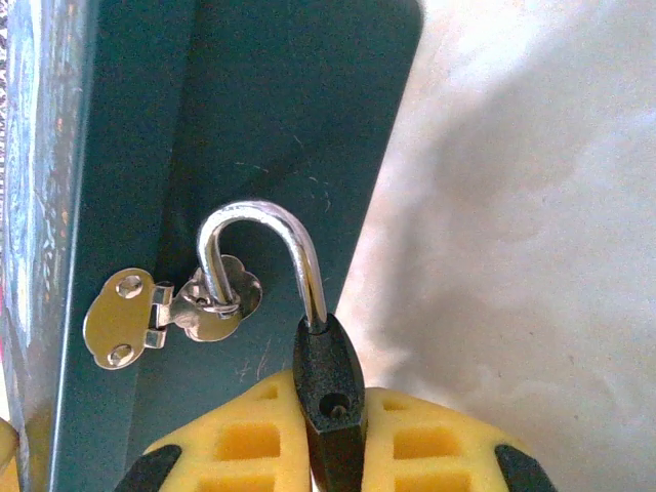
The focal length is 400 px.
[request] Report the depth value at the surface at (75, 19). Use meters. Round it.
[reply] Maybe 0.07 m.
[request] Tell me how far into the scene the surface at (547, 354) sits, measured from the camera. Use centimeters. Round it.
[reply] It's roughly 8 cm from the lens.
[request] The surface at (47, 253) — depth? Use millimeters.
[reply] Roughly 88 mm.
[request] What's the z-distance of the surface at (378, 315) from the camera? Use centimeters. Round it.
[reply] Estimated at 12 cm.
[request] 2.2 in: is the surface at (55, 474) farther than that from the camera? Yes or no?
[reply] yes
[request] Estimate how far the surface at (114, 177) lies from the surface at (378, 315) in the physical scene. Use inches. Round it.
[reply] approx 3 in
